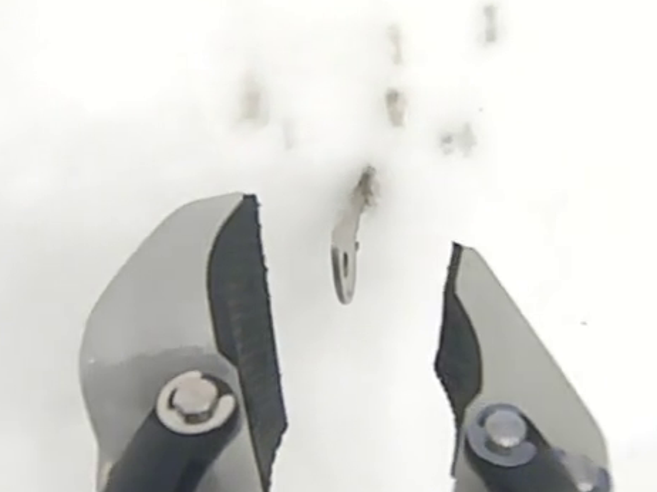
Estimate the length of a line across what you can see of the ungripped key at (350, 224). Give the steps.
Real size ≈ 3.1 cm
Edges: (336, 296), (362, 168)
Size in the image = √((362 − 336)² + (296 − 168)²) = 131 px
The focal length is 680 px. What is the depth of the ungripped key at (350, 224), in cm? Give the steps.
Depth = focal length × real size / size in the image = 680 × 3.1 / 131 = 16.1 cm
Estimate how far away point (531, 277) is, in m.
0.185
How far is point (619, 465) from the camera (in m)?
0.231
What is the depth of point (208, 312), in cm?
10.3
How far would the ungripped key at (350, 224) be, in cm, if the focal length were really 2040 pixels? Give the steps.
Depth = focal length × real size / size in the image = 2040 × 3.1 / 131 = 48.3 cm
